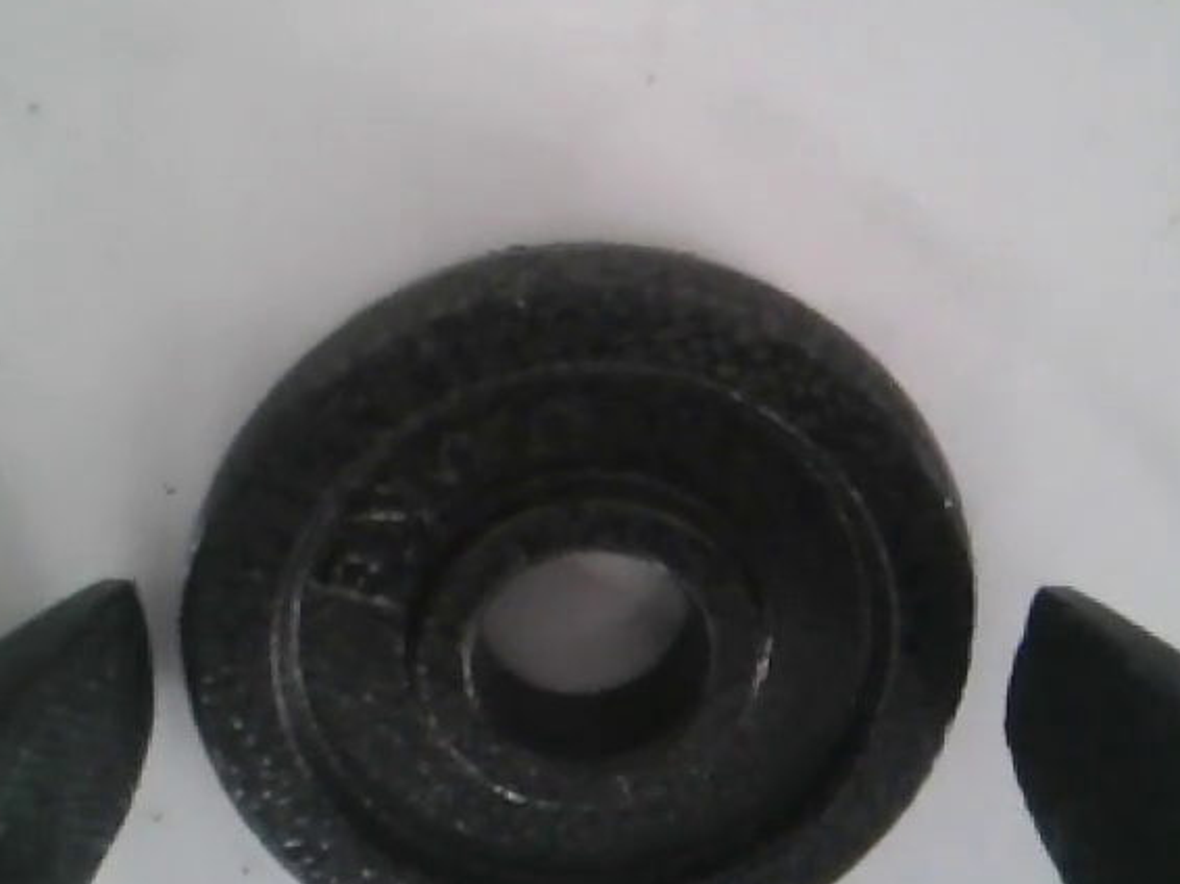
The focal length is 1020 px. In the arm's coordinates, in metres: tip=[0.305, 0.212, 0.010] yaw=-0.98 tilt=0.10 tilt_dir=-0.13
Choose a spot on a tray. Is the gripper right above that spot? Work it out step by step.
Tray: pixel (557, 48)
Where the gripper would land: (585, 601)
Offset right in the picture ≈ -0.004 m
Offset up in the picture ≈ 0.068 m
Picture right, in the arm's axes = (cos(yaw), sin(yaw)) = (cos(-0.98), sin(-0.98)) = (0.557, -0.830)
Picture up, in the arm's axes = (-sin(yaw), cos(yaw)) = (0.830, 0.557)
Move = offset right × picture right + offset up × picture up = -0.004 × (0.557, -0.830) + 0.068 × (0.830, 0.557) = (0.054, 0.041) m
Target = tip + move = (0.305, 0.212) + (0.054, 0.041) = (0.359, 0.253) m
Distance to move = √(0.054² + 0.041²) = 0.068 m
Lined up (within 0.02 m)? 0.068 ≥ 0.02, so no
